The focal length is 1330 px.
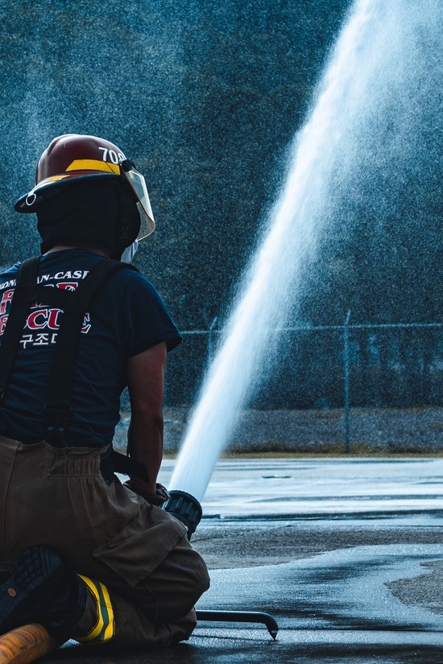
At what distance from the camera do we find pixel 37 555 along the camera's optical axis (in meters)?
2.91

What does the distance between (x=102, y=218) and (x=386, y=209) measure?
5038cm

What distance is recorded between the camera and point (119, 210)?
336cm

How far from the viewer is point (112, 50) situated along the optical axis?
7108 cm

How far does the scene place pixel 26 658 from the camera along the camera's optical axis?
2852 millimetres

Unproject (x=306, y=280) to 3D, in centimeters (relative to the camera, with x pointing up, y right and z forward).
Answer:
(164, 270, 4227)

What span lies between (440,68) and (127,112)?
15200mm

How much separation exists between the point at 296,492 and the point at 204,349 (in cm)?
2075

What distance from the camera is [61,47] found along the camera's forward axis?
70.9 metres

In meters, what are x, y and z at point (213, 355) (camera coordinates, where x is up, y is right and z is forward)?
(-0.36, -0.13, 20.76)

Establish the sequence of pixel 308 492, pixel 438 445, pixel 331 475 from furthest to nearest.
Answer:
pixel 438 445 > pixel 331 475 > pixel 308 492

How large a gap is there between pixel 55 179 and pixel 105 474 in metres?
0.75

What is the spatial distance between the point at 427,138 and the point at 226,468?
46149mm

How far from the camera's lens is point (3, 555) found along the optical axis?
10.3ft

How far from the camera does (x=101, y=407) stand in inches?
124

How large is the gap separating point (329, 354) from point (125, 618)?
3155 cm

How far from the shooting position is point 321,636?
3589mm

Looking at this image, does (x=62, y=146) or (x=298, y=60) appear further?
(x=298, y=60)

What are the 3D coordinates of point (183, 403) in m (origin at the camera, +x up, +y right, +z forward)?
(-1.69, -0.91, 31.63)

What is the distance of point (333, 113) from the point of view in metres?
8.86

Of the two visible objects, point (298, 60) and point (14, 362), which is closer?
point (14, 362)

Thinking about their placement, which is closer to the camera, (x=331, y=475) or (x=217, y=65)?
(x=331, y=475)

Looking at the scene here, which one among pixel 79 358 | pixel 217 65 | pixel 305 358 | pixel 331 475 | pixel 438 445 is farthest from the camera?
pixel 217 65
